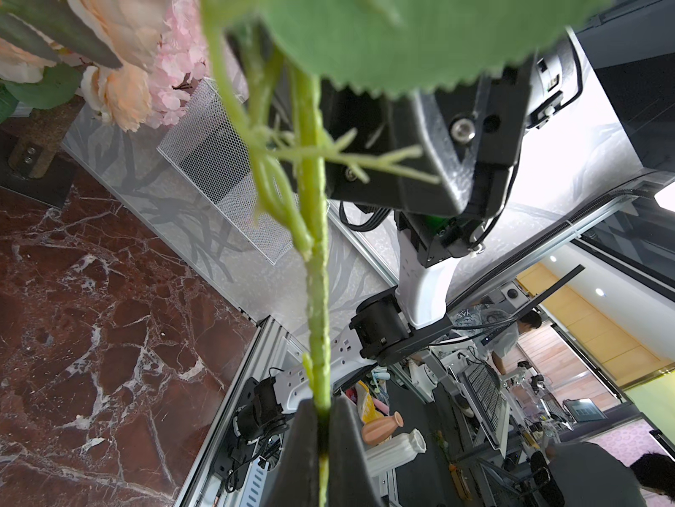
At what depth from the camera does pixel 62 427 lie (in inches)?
14.95

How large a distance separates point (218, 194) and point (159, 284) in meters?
0.238

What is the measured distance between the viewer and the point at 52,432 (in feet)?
1.210

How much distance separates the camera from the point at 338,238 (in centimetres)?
75.4

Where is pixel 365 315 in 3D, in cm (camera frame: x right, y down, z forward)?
(4.3, 9.3, 45.6)

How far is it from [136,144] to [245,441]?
0.713 meters

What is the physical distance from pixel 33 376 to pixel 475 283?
0.893 m

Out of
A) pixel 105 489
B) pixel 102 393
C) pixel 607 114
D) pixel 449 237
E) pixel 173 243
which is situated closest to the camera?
pixel 449 237

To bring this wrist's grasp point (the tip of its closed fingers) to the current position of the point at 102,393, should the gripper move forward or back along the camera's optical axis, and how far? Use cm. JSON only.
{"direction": "forward", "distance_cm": 34.0}

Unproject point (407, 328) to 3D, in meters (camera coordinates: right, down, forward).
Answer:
(0.105, 0.106, 0.438)

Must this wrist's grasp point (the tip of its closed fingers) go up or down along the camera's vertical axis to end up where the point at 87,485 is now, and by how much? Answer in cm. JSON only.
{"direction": "down", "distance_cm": 24.3}

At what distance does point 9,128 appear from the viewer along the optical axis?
560 millimetres

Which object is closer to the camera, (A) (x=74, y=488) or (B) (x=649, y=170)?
(A) (x=74, y=488)

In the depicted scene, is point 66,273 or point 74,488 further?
point 66,273

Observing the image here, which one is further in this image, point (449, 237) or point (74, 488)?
point (74, 488)

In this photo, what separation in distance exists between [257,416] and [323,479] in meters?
0.531

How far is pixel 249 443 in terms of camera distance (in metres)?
0.560

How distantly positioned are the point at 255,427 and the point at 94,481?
0.245 m

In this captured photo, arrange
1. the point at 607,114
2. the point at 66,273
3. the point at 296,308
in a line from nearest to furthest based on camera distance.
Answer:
the point at 66,273
the point at 607,114
the point at 296,308

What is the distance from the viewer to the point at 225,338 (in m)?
0.691

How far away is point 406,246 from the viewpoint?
1.052 feet

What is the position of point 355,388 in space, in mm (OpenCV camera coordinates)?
(60, 428, 965)

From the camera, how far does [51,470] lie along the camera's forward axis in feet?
1.145

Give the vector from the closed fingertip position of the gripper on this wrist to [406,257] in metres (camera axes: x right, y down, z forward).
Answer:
(0.084, -0.046, 0.240)

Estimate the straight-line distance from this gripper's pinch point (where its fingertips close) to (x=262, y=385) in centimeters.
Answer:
50.2

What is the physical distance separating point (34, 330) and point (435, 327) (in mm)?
611

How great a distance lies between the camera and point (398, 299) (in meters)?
0.432
